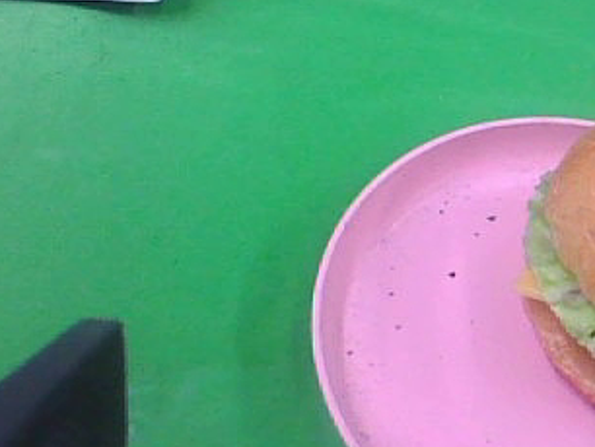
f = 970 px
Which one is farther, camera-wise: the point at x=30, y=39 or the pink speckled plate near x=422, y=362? point at x=30, y=39
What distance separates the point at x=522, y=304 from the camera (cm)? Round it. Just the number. 42
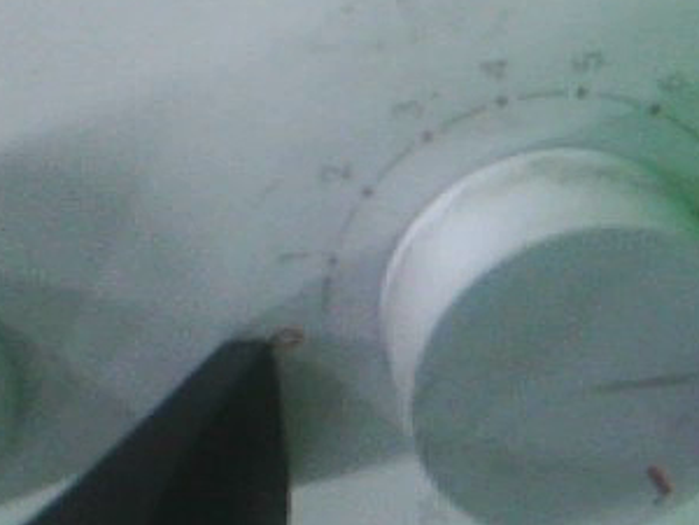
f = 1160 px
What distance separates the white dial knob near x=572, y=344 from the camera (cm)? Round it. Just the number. 11
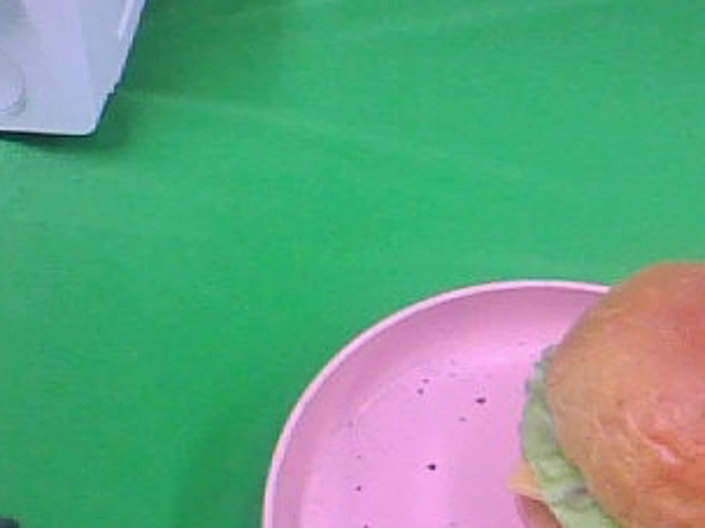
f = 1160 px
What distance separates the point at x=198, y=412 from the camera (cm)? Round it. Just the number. 45
